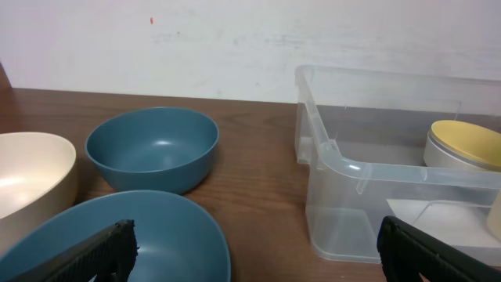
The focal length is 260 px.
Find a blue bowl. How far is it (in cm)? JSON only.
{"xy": [150, 147], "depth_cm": 40.1}
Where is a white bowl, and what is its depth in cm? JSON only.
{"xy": [37, 153], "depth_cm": 33.3}
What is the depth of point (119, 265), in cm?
8.8
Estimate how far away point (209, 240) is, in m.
0.234
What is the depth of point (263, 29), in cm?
52.1
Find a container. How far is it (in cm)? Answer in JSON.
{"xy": [369, 110], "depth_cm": 43.9}
